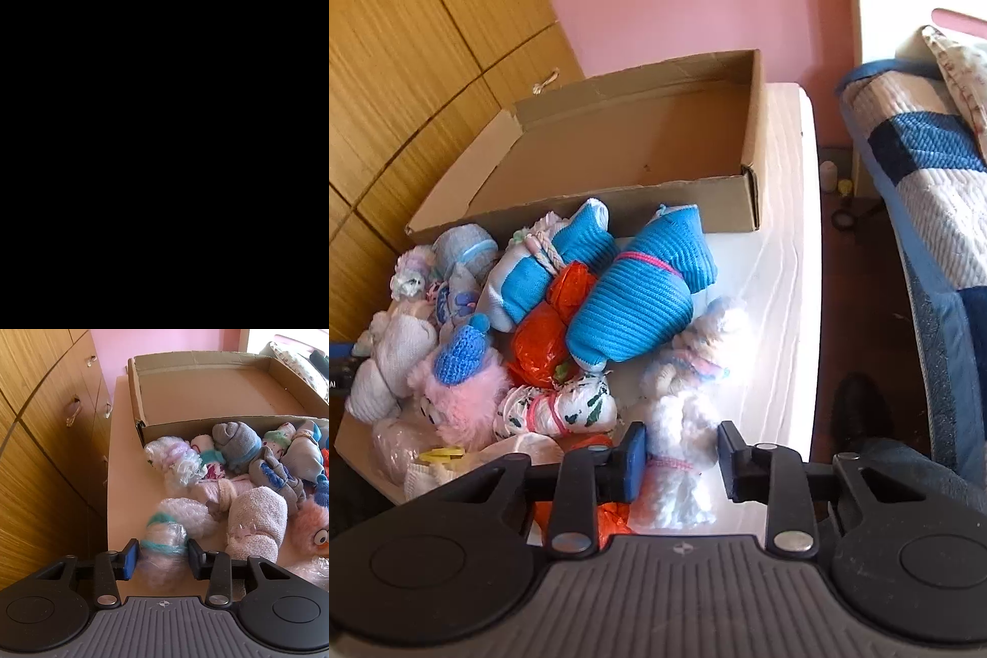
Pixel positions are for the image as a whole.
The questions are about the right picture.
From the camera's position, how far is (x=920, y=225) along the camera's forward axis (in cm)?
37.1

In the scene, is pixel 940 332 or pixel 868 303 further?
pixel 868 303

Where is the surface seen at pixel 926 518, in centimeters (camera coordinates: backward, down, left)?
(-5.1, 3.5, -5.1)

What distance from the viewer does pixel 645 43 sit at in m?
0.71

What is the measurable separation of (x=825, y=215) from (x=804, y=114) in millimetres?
640

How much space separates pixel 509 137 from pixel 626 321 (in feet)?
1.26

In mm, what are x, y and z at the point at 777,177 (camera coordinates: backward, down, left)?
(-253, -113, -87)

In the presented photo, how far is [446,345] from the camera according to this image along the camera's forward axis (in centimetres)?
18.7

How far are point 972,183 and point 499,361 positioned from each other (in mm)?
572

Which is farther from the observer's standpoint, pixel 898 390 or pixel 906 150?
pixel 898 390

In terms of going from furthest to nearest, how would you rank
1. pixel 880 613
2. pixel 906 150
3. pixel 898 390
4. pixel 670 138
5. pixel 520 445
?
1. pixel 898 390
2. pixel 906 150
3. pixel 670 138
4. pixel 520 445
5. pixel 880 613

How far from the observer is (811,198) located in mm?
243

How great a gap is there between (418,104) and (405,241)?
0.21 m

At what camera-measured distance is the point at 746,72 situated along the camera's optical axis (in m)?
0.31

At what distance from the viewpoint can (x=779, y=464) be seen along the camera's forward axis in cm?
8.5

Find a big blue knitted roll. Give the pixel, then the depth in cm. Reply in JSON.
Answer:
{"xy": [640, 304], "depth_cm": 17.2}

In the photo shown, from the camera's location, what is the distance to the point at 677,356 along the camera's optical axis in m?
0.17

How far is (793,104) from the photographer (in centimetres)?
30.7
